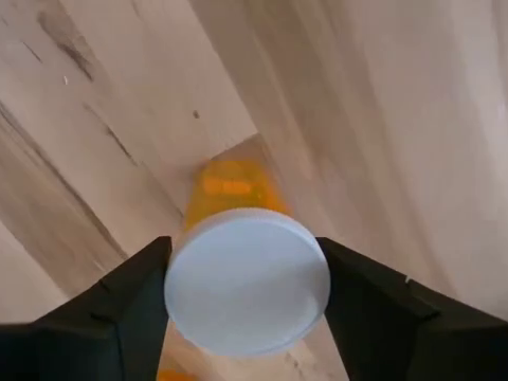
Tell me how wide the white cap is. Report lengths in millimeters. ~39 mm
